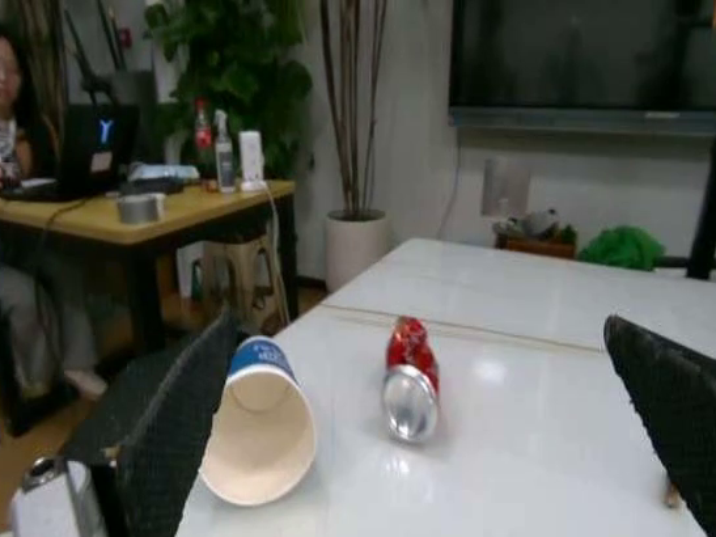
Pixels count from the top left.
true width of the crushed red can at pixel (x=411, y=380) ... 4.8cm
